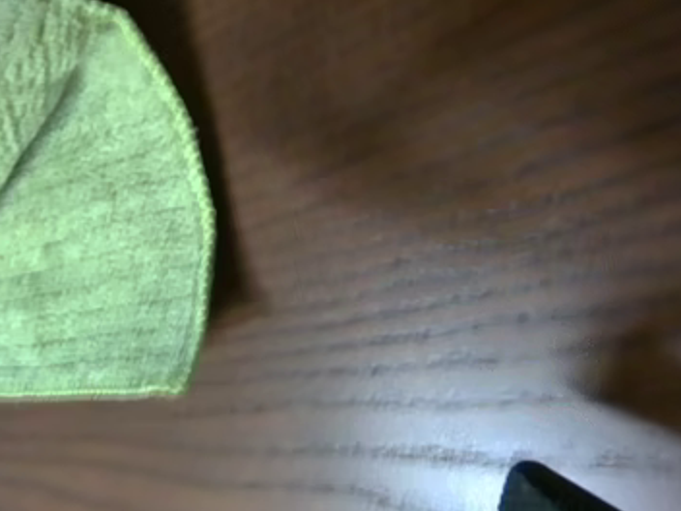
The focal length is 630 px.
[request] Which object has the greater depth, pixel (x=103, y=442) or pixel (x=316, y=35)?
[reply] pixel (x=103, y=442)
[request] farther from camera: pixel (x=128, y=333) than pixel (x=517, y=74)? Reply YES or NO.
[reply] YES
[request] Which is closer to where the photo was taken from, pixel (x=647, y=262) or pixel (x=327, y=179)?
[reply] pixel (x=647, y=262)
[request] What depth does the camera see pixel (x=542, y=252) at, in cm?
[reply] 11.4
